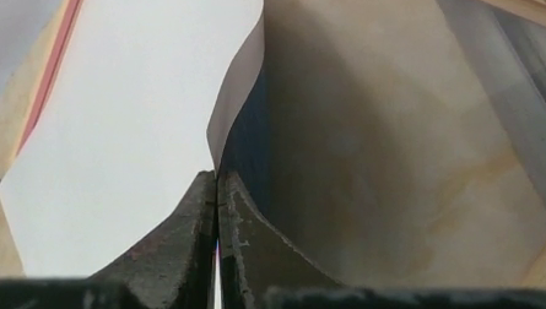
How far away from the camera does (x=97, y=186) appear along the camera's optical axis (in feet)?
1.296

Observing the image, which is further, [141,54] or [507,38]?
[141,54]

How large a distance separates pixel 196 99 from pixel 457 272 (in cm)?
17.8

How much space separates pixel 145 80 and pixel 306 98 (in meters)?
0.144

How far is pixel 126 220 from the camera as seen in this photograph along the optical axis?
359 millimetres

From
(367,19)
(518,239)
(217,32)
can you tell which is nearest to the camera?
(518,239)

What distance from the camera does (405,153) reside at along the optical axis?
22.6 centimetres

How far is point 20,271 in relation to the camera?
509mm

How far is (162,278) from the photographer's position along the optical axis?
82 mm

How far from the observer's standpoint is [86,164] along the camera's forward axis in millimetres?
412

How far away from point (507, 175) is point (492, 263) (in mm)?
31

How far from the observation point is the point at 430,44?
22.1cm

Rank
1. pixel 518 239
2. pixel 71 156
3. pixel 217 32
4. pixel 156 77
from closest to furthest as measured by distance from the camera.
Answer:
1. pixel 518 239
2. pixel 217 32
3. pixel 156 77
4. pixel 71 156

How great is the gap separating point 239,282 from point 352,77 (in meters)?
0.181

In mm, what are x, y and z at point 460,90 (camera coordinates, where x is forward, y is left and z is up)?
(211, -73, 25)

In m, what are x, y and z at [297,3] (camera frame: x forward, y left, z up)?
(0.277, -0.013, 0.080)

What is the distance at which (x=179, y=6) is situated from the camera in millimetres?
343

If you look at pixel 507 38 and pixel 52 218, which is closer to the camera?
pixel 507 38

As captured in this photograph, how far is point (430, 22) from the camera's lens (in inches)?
8.75

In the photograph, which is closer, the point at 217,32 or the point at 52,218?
the point at 217,32

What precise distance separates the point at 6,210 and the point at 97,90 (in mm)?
190

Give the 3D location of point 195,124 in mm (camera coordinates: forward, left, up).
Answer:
(315, 47, 18)

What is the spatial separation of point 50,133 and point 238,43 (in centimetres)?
25.4
